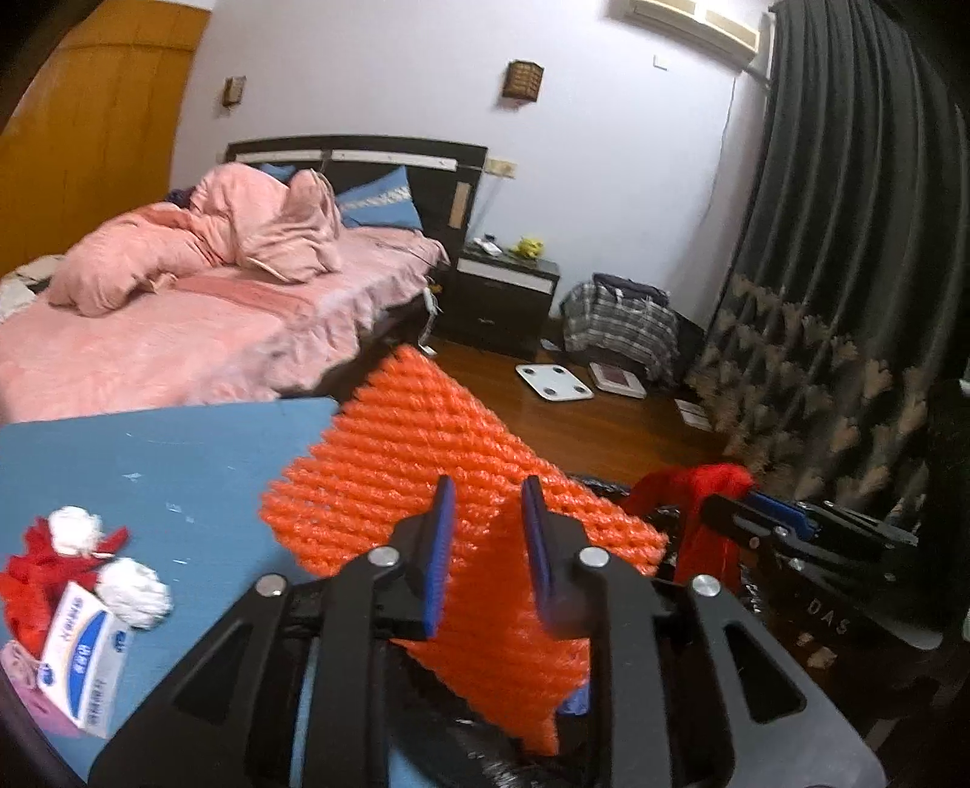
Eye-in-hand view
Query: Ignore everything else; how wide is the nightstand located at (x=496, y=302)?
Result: roughly 51.5 centimeters
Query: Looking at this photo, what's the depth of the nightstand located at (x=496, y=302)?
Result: It's 174.8 centimeters away.
